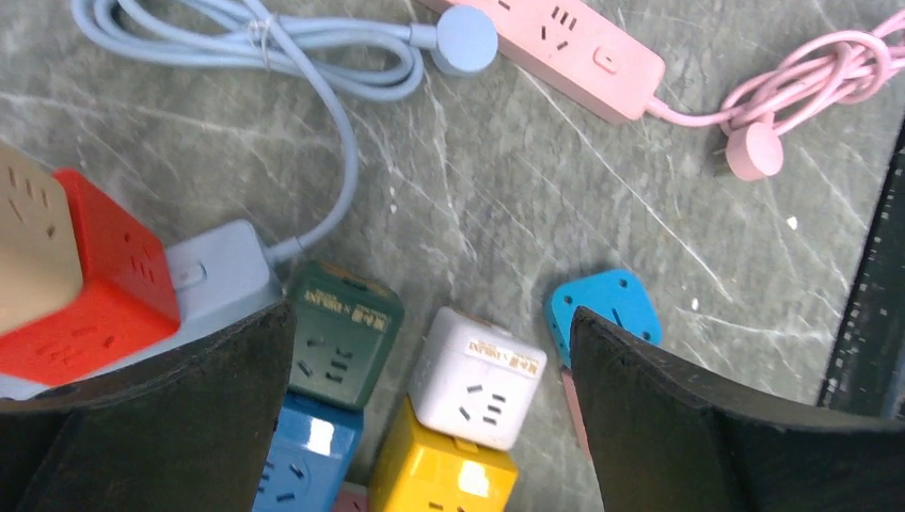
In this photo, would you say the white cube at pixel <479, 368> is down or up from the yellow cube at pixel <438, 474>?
up

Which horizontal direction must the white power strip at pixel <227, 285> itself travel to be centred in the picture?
right

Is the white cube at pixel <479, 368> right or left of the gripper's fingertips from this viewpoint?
right

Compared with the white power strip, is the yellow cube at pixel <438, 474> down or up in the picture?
down

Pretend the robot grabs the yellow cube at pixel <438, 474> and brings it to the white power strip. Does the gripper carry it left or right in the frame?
left

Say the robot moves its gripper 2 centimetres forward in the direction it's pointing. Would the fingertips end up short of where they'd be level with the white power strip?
yes

